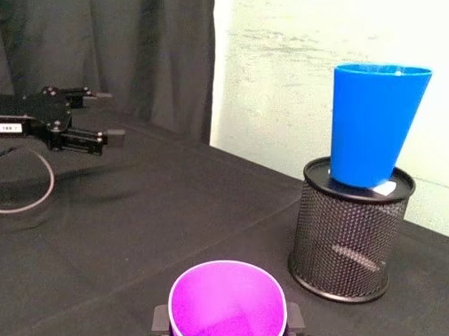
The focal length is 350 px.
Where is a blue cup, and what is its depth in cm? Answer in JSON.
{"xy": [377, 97], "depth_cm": 22.5}
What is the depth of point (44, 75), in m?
0.78
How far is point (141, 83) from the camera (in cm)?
91.2
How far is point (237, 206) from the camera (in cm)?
44.6
